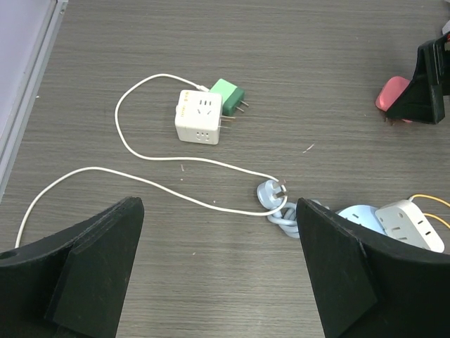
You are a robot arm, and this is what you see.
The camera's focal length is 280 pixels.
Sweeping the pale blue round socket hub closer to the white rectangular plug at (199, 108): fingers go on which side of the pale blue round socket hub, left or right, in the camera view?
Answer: Right
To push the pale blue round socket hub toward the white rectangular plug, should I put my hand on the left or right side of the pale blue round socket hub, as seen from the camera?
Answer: Right
